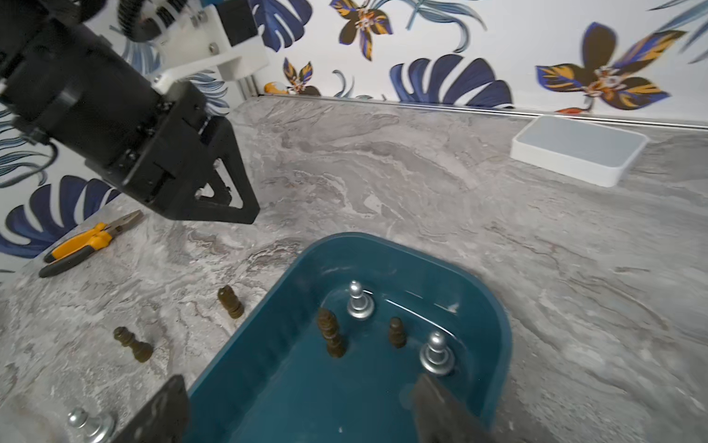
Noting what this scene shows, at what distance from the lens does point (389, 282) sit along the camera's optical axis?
303 mm

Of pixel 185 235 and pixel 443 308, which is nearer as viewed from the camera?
pixel 443 308

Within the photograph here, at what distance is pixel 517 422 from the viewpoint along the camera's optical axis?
23.8cm

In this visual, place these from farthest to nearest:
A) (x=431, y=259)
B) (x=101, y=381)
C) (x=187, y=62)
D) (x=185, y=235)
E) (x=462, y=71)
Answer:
(x=462, y=71) > (x=185, y=235) > (x=101, y=381) > (x=431, y=259) > (x=187, y=62)

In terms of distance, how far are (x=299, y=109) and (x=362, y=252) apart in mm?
451

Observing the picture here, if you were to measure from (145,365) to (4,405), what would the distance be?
160 millimetres

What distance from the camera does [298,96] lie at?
0.714m

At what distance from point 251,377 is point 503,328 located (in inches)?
7.43

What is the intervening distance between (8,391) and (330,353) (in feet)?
1.183

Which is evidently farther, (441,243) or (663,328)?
(441,243)

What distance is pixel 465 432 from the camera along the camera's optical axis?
75mm

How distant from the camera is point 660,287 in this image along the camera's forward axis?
29.3 centimetres

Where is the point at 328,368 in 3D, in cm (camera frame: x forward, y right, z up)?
(27.1, -2.4, -11.7)

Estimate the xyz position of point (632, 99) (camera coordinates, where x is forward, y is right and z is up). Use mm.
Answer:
(461, 350, 147)

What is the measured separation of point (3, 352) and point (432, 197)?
0.559m

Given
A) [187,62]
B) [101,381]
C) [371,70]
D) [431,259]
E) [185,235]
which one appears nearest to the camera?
[187,62]

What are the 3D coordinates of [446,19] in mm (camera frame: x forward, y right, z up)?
(505, 139, 290)

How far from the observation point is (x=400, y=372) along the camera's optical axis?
26.4 centimetres

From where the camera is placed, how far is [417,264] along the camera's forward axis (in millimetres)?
268

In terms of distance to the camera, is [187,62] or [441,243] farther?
[441,243]

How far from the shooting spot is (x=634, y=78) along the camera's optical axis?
1.466ft

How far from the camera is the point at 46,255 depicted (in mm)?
424

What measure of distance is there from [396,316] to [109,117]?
0.849 ft
